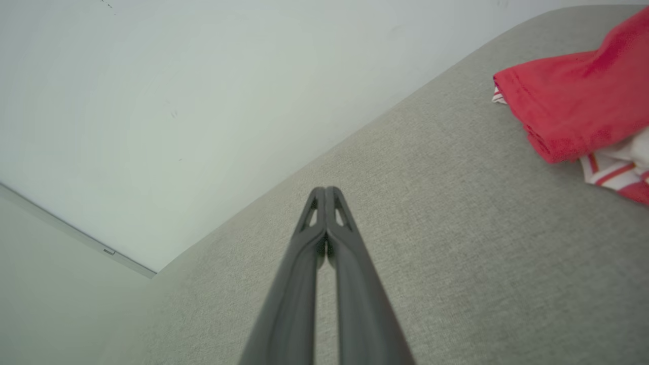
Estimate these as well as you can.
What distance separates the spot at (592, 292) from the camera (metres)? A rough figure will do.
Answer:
That's 0.12 metres.
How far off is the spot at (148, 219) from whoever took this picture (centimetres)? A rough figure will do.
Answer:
The depth is 87 centimetres.
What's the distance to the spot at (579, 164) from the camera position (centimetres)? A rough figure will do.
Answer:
17 centimetres.
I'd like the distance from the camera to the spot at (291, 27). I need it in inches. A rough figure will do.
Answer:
It's 21 inches away.
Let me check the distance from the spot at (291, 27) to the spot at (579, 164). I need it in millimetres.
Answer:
Close to 550 millimetres.
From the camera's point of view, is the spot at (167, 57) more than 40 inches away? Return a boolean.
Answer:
False
